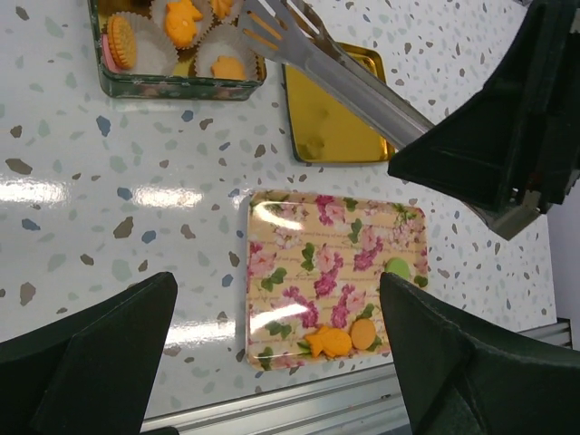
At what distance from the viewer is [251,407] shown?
0.410 meters

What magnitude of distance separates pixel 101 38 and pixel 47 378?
35.3 centimetres

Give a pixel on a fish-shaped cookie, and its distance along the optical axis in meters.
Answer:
[328, 342], 0.447 meters

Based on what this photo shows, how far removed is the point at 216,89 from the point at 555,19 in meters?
0.319

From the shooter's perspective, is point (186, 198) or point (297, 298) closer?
point (186, 198)

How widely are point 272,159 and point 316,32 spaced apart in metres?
0.205

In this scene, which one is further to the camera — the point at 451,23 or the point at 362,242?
the point at 451,23

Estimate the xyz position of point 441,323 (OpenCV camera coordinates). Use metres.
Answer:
(0.037, 0.026, 0.089)

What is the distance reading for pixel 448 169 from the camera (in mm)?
211

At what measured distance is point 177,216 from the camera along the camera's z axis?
392 millimetres

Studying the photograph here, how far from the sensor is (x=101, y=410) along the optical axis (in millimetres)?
90

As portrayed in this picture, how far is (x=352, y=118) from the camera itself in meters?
0.523

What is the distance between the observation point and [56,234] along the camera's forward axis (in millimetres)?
336

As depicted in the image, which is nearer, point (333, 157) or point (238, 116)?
point (238, 116)

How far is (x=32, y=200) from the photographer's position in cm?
33.0

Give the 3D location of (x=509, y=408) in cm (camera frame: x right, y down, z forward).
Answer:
(3.7, 3.3, 6.1)

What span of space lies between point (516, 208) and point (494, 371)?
153 millimetres

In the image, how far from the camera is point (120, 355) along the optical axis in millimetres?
100
